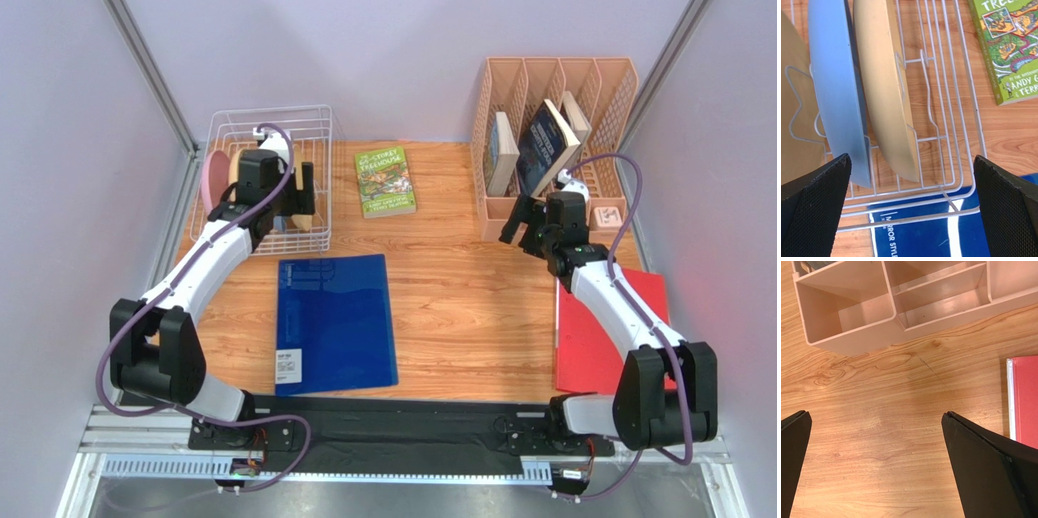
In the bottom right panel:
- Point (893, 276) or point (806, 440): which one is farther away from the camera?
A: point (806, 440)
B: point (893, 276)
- B
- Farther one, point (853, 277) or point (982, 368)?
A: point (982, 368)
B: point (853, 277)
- A
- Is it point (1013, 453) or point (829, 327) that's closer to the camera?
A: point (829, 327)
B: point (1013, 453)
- B
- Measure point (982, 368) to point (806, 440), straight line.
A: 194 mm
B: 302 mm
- A
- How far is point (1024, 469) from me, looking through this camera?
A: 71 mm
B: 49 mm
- A
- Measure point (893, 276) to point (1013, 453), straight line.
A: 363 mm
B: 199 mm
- B
